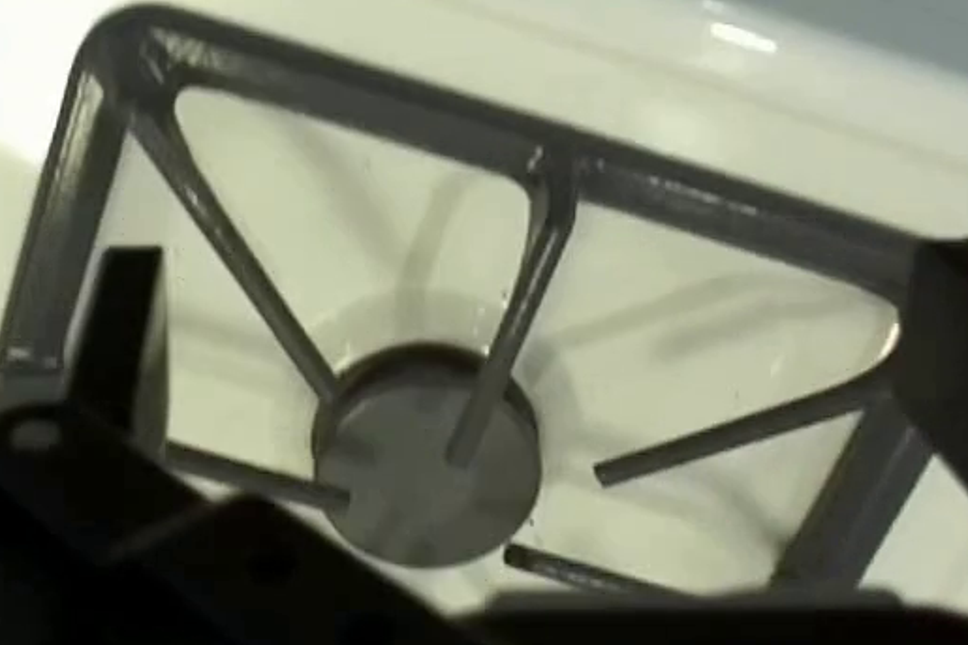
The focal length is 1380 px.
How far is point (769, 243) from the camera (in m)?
0.370
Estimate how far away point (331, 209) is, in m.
0.398
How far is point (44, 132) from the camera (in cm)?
37.5
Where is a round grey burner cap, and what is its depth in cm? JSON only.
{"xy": [437, 514], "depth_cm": 41.4}
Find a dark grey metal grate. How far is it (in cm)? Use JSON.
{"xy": [162, 53], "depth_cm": 36.2}
